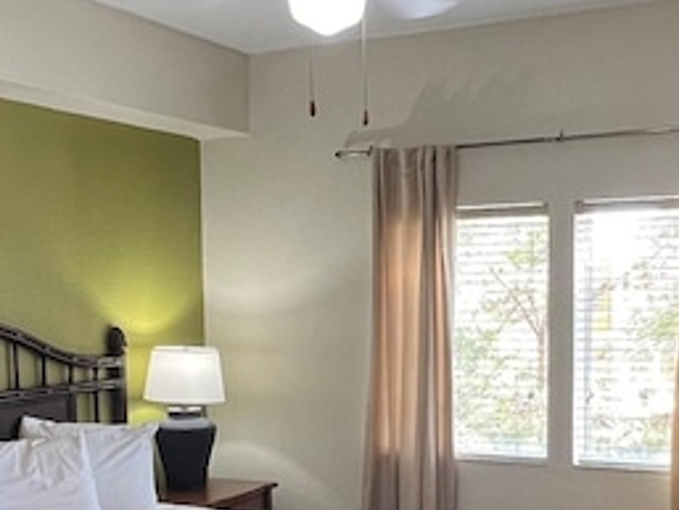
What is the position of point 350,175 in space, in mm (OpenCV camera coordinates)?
(58, -369, 5119)

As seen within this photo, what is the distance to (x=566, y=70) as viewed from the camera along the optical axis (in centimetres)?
458

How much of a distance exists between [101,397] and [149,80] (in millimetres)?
1432

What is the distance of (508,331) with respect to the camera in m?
4.67

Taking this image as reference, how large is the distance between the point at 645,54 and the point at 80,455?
2.83 metres

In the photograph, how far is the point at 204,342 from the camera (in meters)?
5.53

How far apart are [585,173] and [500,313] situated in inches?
28.4

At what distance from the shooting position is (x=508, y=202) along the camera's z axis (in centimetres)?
467

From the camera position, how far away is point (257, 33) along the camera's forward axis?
196 inches

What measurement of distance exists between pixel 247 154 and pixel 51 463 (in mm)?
2003

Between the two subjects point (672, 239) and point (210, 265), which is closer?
point (672, 239)

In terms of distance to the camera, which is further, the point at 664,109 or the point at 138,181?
the point at 138,181

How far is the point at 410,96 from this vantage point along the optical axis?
16.3 ft

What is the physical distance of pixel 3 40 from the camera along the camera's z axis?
4.14 metres

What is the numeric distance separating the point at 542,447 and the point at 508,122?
1.46 meters

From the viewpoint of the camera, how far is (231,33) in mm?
4989

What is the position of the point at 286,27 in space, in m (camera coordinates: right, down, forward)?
(-0.22, -1.00, 4.89)

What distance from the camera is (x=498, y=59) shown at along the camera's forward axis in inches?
187

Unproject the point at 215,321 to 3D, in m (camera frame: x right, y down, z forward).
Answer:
(-0.64, 0.35, 5.51)

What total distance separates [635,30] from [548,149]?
597mm
